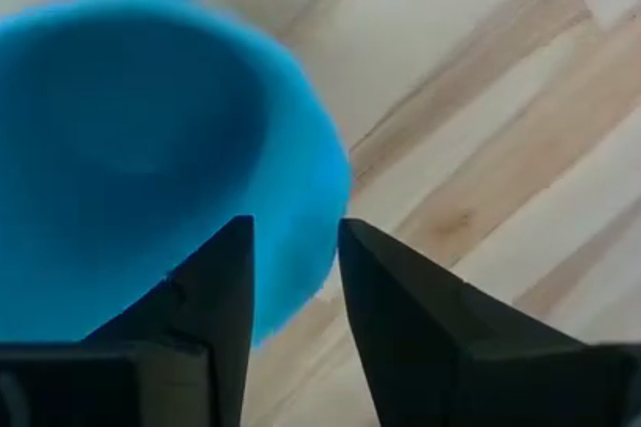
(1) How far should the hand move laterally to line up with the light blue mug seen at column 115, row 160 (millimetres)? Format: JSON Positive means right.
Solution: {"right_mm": -56}
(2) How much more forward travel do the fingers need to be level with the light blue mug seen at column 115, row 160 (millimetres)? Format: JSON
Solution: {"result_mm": 60}
